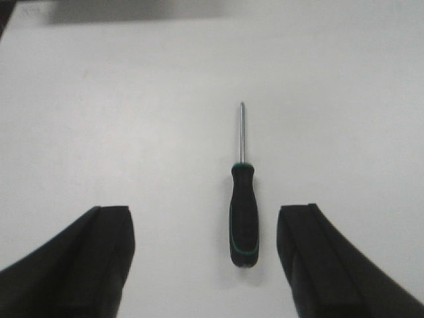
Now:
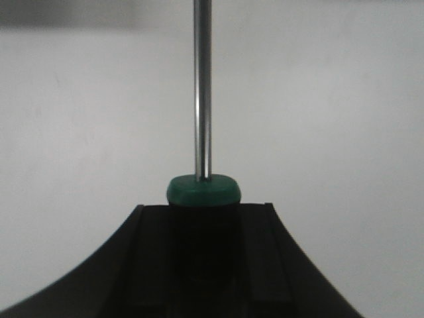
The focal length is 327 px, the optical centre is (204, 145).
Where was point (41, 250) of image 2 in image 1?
[156, 143]
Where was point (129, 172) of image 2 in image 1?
[221, 94]
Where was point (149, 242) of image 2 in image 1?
on the gripper
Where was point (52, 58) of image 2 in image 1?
[164, 22]
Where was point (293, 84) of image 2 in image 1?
[363, 30]
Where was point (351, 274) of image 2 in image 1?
out of view
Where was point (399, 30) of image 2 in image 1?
out of view
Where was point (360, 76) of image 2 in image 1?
out of view
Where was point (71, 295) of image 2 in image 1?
on the gripper
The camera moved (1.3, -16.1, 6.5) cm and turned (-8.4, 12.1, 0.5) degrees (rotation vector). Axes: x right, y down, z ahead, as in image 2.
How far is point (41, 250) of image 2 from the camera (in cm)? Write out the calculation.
In image 1: (156, 143)
Lens distortion: small
Without the rotation = (156, 143) rotated by (8.4, -12.1, -0.5) degrees = (81, 94)
Parallax in y = 94 - 250 = -156 px
Pixels from centre = 94 - 145 = -51 px
Depth = (focal length · move down - pixels from centre · move ahead) / parallax = (327 · (-16.1) - (-51) · 6.5) / (-156) = (-5264.7 - (-331.5)) / (-156) = -4933.2 / (-156) = 31.6 cm
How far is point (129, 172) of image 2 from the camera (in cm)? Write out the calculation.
In image 1: (221, 94)
Lens distortion: small
Without the rotation = (221, 94) rotated by (8.4, -12.1, -0.5) degrees = (150, 42)
Parallax in y = 42 - 172 = -130 px
Pixels from centre = 42 - 145 = -103 px
Depth = (focal length · move down - pixels from centre · move ahead) / parallax = (327 · (-16.1) - (-103) · 6.5) / (-130) = (-5264.7 - (-669.5)) / (-130) = -4595.2 / (-130) = 35.3 cm
